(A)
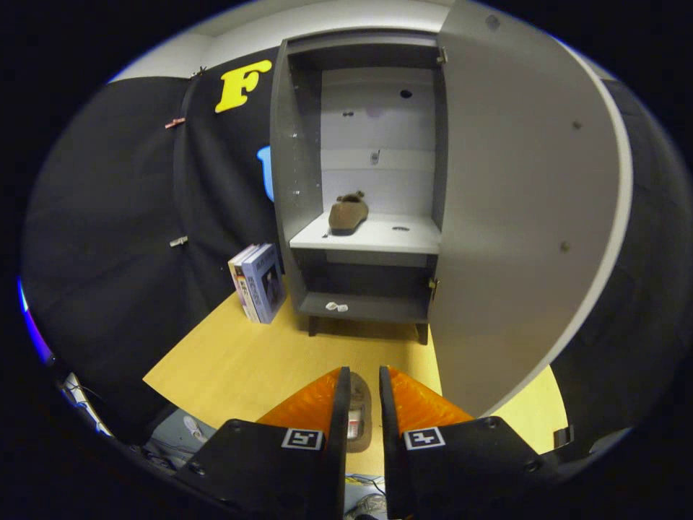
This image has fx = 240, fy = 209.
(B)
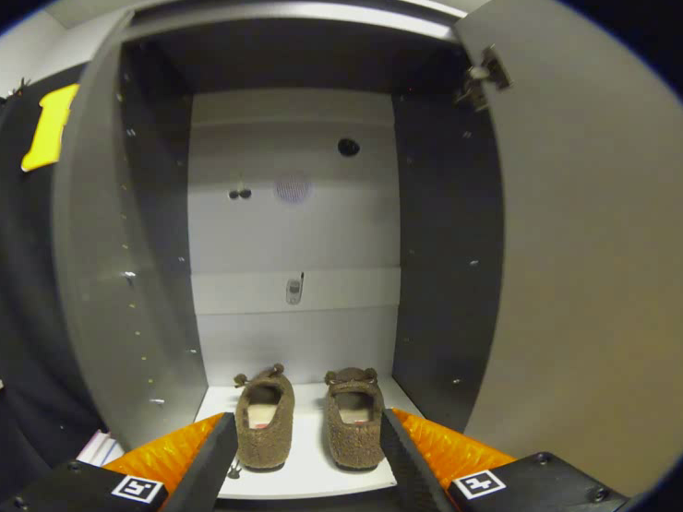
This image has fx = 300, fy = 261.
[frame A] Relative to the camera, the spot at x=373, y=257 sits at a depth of 826 mm.
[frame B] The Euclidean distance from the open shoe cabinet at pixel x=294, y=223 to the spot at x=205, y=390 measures 354 mm.
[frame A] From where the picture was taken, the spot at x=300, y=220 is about 590 mm away.
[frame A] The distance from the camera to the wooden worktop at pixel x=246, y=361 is 554 mm.
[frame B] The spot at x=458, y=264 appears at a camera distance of 331 mm.
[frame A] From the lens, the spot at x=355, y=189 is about 714 mm away.
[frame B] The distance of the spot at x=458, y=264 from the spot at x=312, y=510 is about 368 mm.
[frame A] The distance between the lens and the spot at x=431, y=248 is 478 mm.
